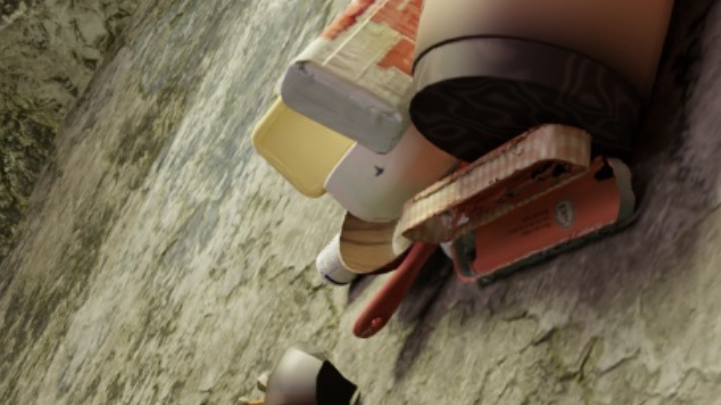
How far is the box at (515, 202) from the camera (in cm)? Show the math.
Edge pixels: (414, 242), (621, 160)
Physical size ~ 12.9 cm
Size in the image = sqrt((621 - 414)**2 + (242 - 160)**2) = 223 px
Focal length ~ 1460 px
Distance from the camera = focal length * physical size / size in the image = 1460 * 12.9 / 223 = 84.5 cm
